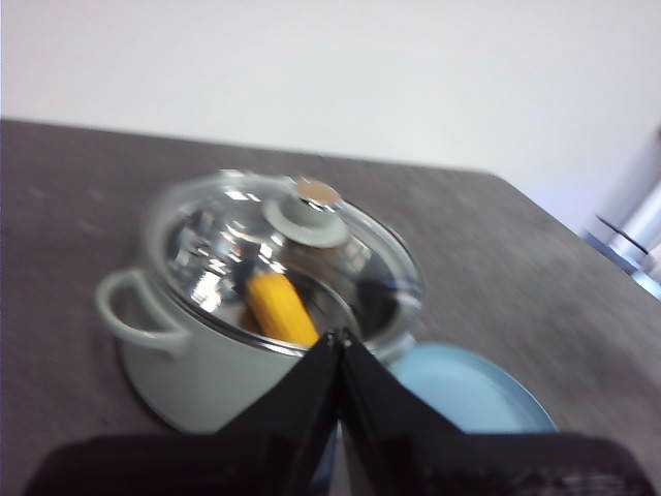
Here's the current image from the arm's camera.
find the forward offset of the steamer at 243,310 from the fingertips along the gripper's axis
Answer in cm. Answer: roughly 27.8 cm
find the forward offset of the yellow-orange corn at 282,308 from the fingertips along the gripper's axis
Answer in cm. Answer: roughly 25.7 cm
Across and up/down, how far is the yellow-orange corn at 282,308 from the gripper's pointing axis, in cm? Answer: left 5.0 cm / down 12.4 cm
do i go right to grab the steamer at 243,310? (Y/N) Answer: N
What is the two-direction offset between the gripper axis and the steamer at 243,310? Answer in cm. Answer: left 9.0 cm / down 13.7 cm
